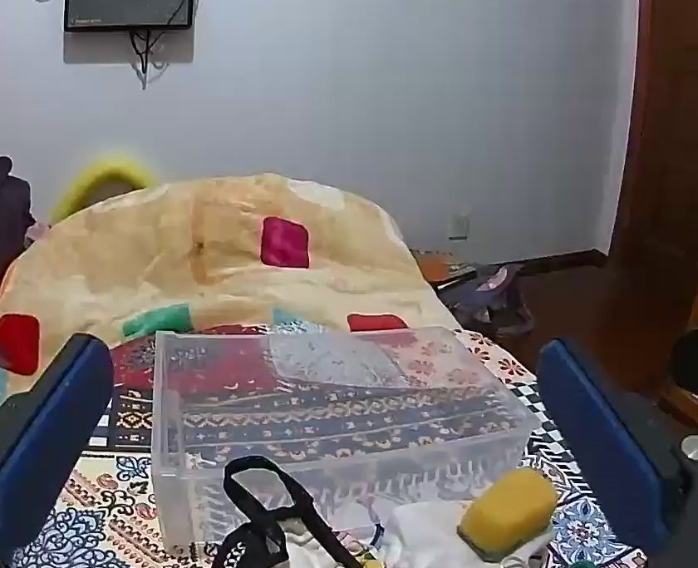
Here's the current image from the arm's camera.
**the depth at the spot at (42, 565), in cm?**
approximately 24.0 centimeters

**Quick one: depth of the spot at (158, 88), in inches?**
approximately 55.8 inches

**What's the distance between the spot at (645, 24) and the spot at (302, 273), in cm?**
approximately 206.6 centimeters

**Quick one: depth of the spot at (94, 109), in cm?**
approximately 137.5 centimeters

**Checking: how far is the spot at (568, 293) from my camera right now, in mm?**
approximately 2121 millimeters

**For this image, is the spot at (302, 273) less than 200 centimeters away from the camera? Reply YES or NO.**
YES

